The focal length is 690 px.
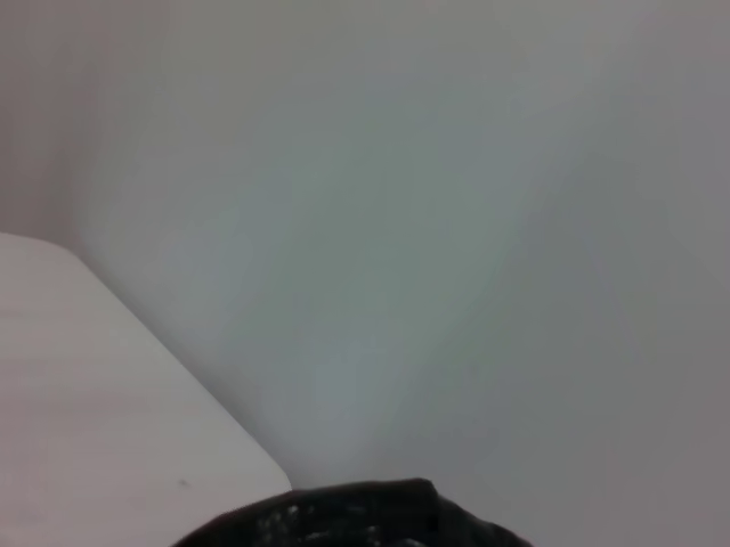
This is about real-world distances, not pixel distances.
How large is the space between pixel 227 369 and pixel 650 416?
0.353 metres

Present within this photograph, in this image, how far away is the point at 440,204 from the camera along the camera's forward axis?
47.9 cm

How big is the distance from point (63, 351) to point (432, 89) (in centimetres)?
34.7

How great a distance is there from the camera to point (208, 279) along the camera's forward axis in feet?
2.055

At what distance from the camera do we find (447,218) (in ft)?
1.559

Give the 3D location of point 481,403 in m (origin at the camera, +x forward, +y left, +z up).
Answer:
(0.450, -0.071, -0.084)

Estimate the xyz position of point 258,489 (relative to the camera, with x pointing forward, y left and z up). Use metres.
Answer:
(0.494, 0.082, -0.153)

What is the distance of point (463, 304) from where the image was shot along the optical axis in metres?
0.463

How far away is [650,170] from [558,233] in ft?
0.207

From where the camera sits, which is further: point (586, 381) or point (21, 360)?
point (21, 360)

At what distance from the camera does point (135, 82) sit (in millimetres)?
706

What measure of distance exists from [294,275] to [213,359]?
120 millimetres

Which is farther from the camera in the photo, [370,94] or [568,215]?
[370,94]

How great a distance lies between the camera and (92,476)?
1.378 feet

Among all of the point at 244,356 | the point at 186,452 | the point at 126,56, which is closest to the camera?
the point at 186,452

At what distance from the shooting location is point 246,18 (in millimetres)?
604

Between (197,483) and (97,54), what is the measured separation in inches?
19.70

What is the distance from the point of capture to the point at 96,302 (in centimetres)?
66.5

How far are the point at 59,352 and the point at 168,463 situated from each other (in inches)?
5.63

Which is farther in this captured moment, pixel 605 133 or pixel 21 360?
pixel 21 360

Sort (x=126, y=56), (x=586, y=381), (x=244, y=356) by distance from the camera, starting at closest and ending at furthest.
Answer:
(x=586, y=381), (x=244, y=356), (x=126, y=56)

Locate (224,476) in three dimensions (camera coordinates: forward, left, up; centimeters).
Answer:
(48.9, 10.5, -14.2)

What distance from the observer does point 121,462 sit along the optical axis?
17.60 inches
